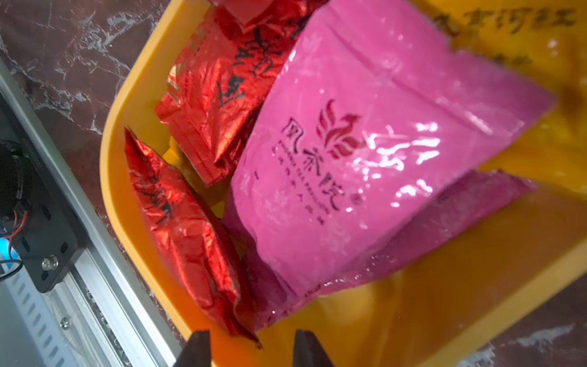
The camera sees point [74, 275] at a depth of 9.2 in.
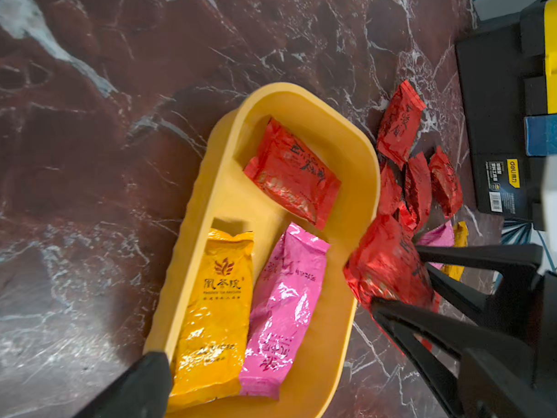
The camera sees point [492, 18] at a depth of 22.1 in.
